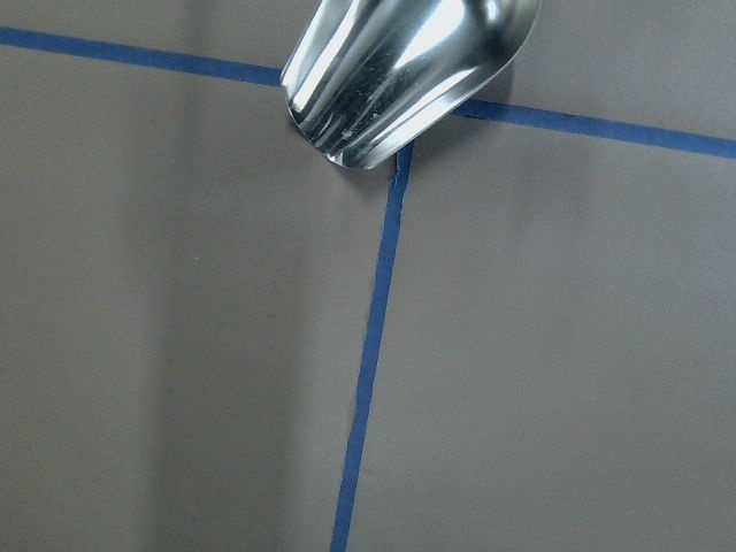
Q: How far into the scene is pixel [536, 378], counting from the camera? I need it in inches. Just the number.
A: 12.6
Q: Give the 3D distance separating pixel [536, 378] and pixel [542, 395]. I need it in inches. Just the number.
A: 0.4
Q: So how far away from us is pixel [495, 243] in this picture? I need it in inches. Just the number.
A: 12.3
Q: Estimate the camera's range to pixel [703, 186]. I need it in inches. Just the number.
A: 12.0
